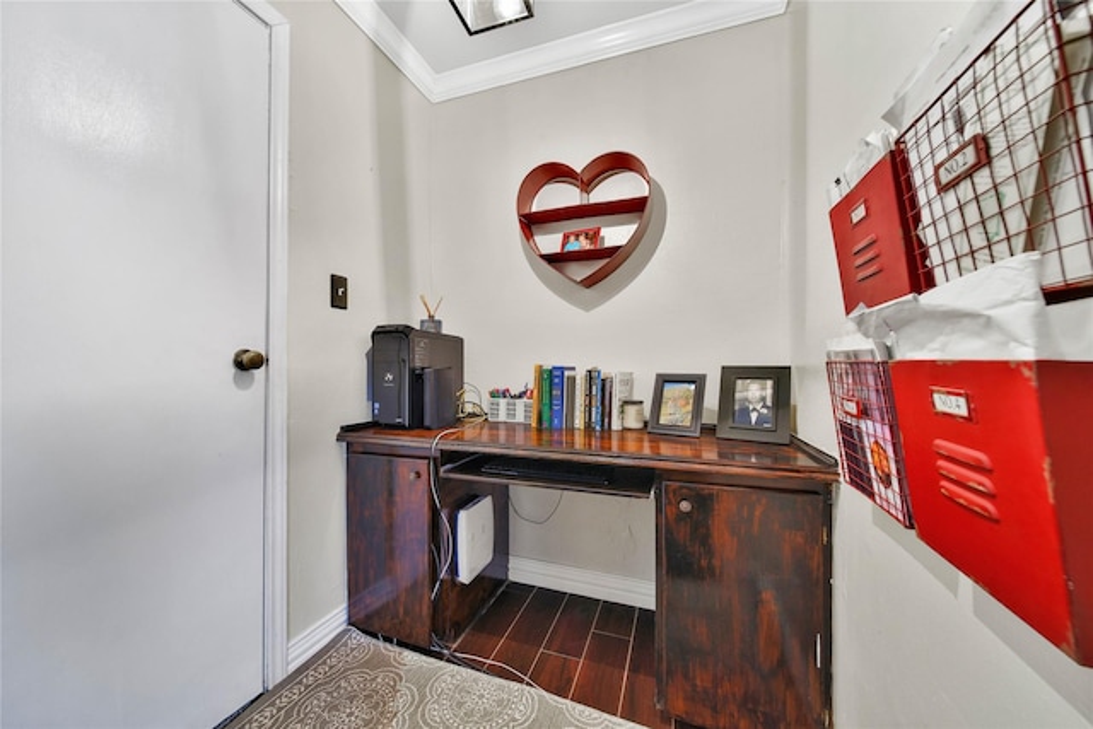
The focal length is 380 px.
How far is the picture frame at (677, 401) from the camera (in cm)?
153.3
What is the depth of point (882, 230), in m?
0.644
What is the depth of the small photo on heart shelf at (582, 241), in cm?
179.1
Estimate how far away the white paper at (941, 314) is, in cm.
39.4
